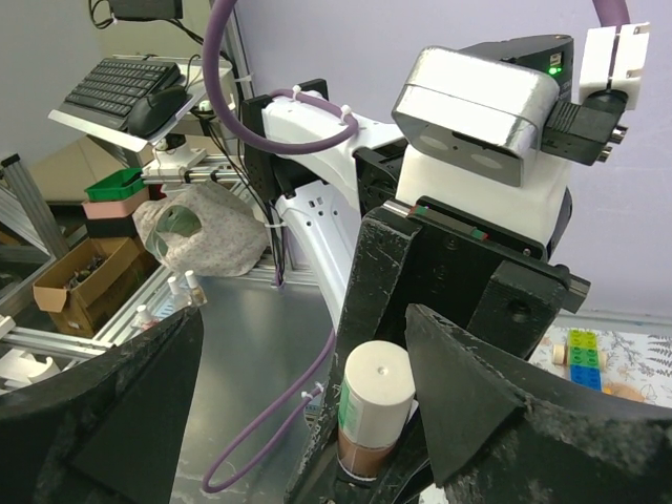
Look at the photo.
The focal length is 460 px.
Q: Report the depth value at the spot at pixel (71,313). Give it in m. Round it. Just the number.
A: 1.95
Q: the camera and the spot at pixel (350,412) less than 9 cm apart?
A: Nope.
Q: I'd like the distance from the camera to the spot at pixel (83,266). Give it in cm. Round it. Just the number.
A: 218
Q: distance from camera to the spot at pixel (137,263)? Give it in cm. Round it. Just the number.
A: 223
